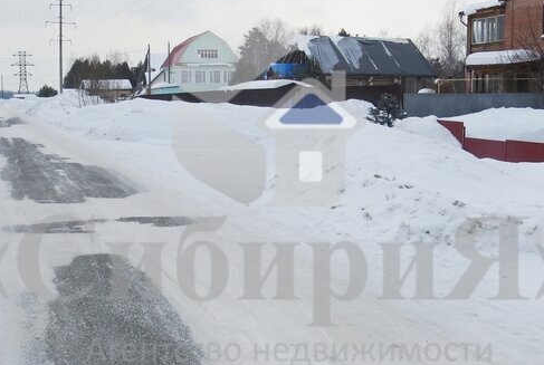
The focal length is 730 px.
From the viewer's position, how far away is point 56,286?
291 inches

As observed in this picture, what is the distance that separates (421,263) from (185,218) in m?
4.26

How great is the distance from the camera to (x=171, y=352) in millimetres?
5547

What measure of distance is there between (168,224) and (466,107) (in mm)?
26308

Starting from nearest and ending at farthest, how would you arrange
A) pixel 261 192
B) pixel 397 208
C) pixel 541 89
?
pixel 397 208 → pixel 261 192 → pixel 541 89

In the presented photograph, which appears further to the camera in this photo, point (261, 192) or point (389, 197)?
point (261, 192)

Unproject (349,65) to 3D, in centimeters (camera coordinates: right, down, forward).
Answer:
(514, -775, 4897)

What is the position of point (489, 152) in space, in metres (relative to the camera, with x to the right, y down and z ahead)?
(6.68, -0.91, 22.40)

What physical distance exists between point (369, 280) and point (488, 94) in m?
28.7

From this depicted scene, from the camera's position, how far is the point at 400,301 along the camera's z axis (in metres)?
6.97

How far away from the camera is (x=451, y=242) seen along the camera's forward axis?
9060mm

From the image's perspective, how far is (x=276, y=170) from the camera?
1592cm

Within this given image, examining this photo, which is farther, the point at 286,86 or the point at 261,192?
the point at 286,86

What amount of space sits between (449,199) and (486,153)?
13.2 m

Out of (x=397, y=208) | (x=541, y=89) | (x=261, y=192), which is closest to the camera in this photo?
(x=397, y=208)

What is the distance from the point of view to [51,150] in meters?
24.0

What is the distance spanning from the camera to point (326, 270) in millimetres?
8117

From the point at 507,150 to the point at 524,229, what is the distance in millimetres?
13273

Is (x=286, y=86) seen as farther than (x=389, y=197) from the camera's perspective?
Yes

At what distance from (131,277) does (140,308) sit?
109 centimetres

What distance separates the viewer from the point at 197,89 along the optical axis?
7654 cm

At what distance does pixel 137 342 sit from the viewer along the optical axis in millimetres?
5770

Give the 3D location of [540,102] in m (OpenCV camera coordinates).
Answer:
(12.19, -3.63, 33.32)
